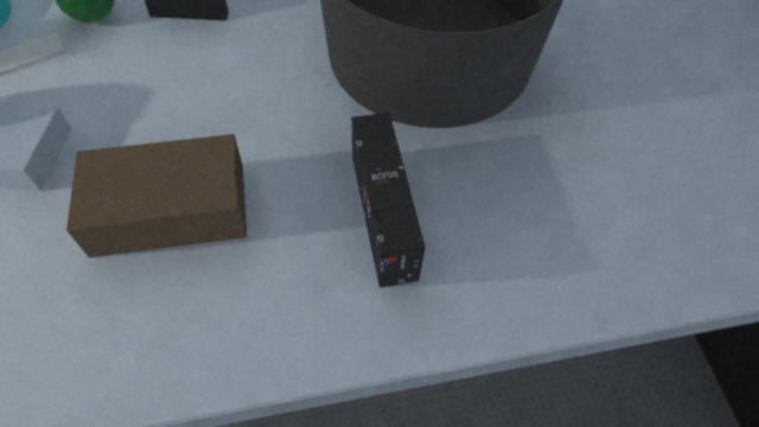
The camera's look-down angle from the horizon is 58 degrees.
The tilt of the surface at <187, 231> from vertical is 0 degrees.
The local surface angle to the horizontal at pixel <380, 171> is 0 degrees.
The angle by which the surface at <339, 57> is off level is 86 degrees.
